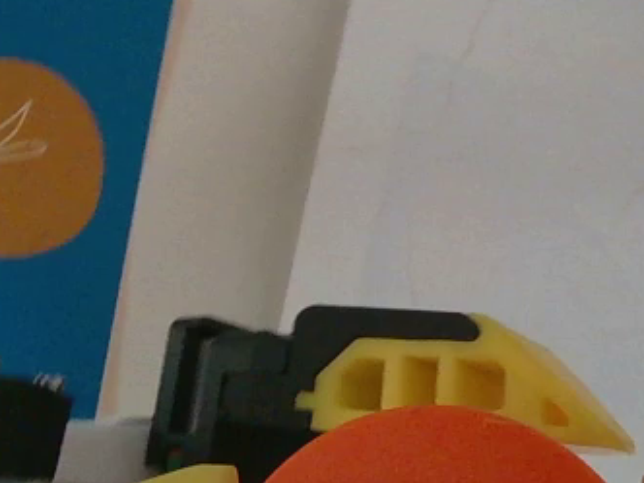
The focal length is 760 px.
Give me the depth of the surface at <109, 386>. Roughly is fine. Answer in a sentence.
The z-distance from the camera to the surface at <109, 386> is 0.73 metres.
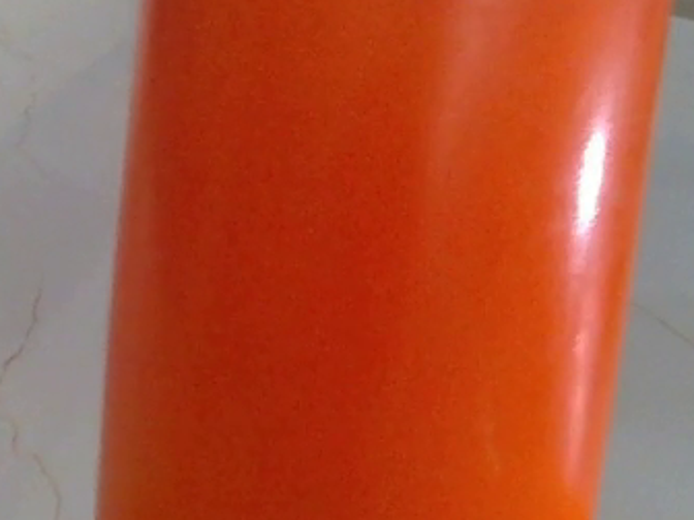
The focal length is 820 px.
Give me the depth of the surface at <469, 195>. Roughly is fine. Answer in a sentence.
The z-distance from the camera to the surface at <469, 195> is 0.07 metres.
